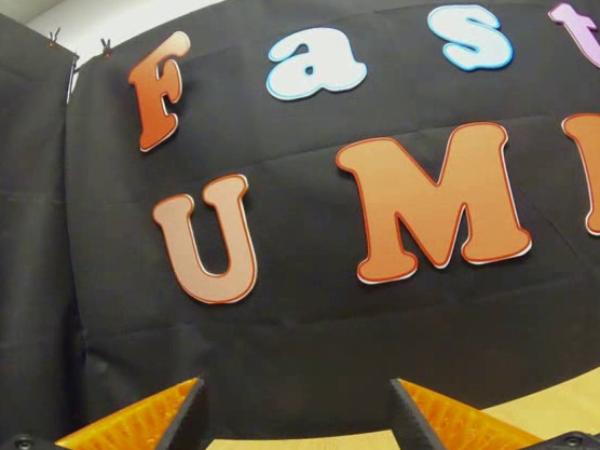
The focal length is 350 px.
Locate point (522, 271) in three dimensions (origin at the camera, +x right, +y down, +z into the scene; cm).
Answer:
(49.3, 11.1, 64.5)

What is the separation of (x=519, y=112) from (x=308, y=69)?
0.528m

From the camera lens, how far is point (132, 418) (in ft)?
0.313

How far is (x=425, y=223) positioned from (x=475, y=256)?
0.136 m

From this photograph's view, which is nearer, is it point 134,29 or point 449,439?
point 449,439

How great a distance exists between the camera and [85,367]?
2.513 ft

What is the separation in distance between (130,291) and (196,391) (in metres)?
0.825

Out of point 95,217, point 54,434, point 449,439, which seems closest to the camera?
point 449,439

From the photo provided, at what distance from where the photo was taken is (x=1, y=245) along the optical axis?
61.6 centimetres

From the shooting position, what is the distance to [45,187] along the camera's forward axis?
2.663 ft

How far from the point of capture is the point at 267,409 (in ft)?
2.427

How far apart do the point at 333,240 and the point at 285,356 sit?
12.75 inches

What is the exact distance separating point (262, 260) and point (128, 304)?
410mm

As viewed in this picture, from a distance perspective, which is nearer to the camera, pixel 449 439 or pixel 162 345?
pixel 449 439

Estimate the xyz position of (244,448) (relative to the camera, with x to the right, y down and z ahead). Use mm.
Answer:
(-126, 574, 625)

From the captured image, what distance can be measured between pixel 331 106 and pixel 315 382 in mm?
728

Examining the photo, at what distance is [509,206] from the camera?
2.140ft

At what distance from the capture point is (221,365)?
0.770 metres

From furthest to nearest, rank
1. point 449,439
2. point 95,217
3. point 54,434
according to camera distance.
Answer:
point 95,217 → point 54,434 → point 449,439

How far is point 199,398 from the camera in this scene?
12.6cm

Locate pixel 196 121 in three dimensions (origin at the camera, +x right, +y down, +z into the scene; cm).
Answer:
(-26.8, -31.0, 84.2)

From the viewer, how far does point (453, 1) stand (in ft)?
2.291

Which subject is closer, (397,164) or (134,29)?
(397,164)
